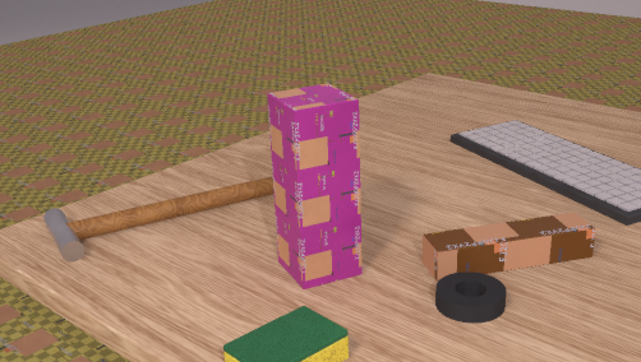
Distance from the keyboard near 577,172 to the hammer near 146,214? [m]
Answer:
roughly 0.577 meters
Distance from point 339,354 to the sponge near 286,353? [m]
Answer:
roughly 0.057 meters
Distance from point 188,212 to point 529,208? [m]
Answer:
roughly 0.440 meters
